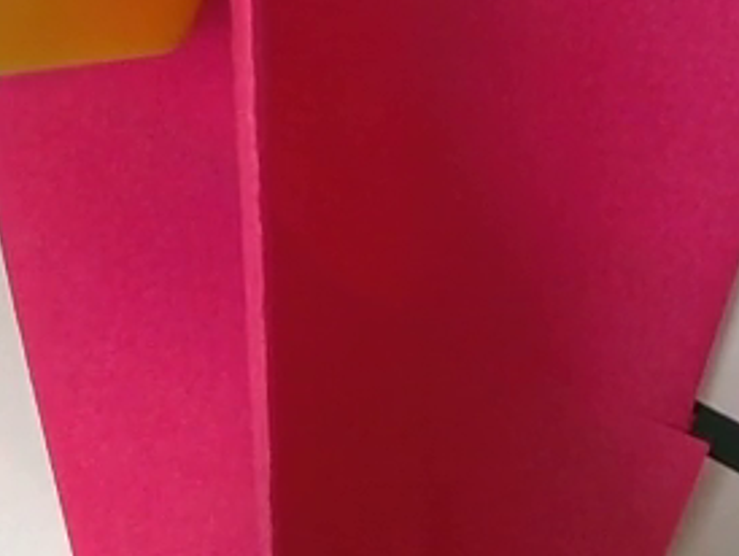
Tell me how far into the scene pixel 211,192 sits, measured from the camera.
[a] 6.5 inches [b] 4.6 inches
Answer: b
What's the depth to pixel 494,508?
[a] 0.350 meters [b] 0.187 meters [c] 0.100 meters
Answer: c
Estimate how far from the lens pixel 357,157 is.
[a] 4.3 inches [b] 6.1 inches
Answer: a
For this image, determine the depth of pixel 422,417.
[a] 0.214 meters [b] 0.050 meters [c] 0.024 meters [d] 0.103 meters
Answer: d
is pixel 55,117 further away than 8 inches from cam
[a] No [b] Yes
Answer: a
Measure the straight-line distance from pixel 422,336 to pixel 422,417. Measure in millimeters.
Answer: 8 millimeters.
